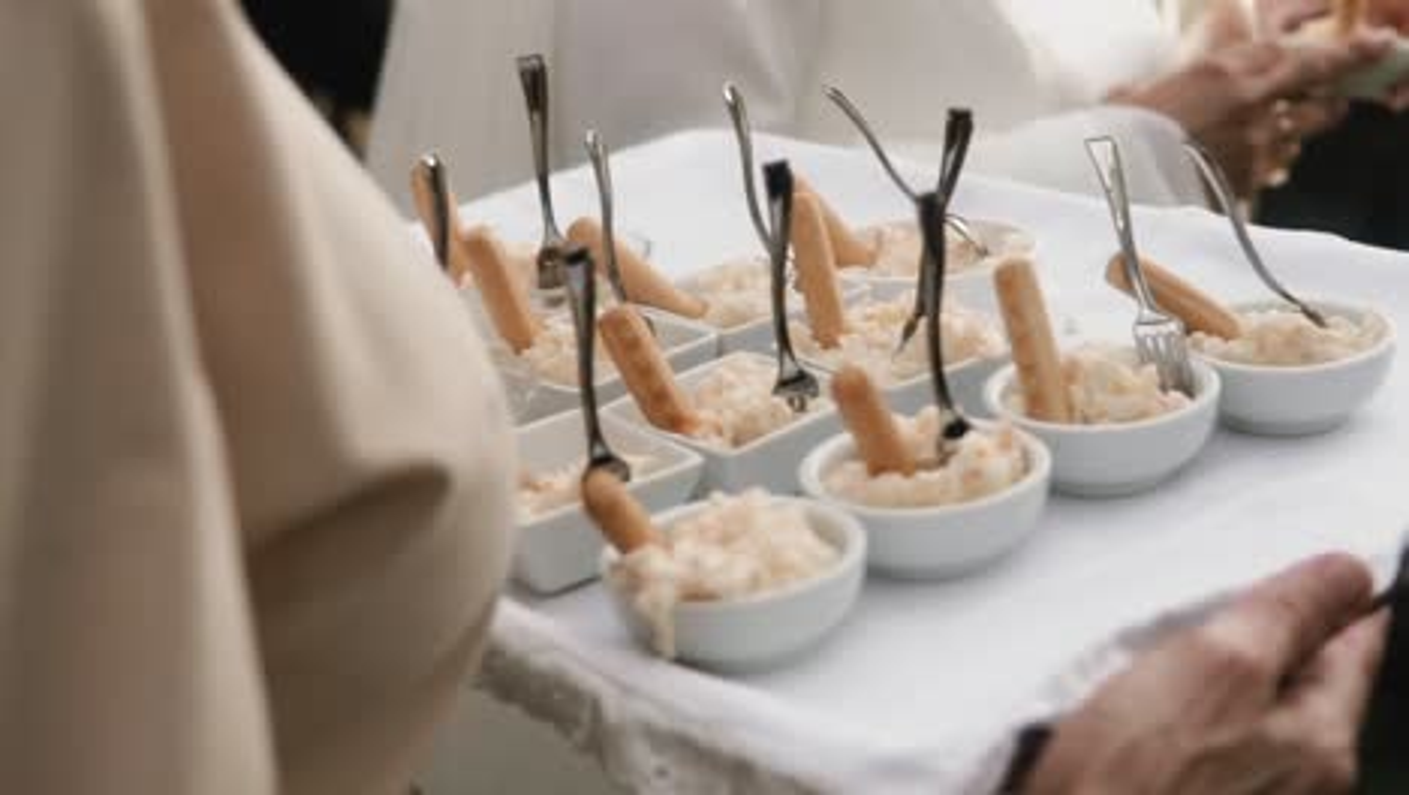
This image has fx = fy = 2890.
gripper aperture needed for the white ceramic bowl at x=763, y=612 in inches? Round it. Say it as you would aloud.
three inches
Tell me the distance from the viewpoint to the golden breadstick at x=1031, y=341. [inches] Round it. Say it as you would aloud.
forty-eight inches
depth from camera for the white ceramic bowl at x=763, y=612
[inches] Round it. Say it as you would aloud.
forty-two inches
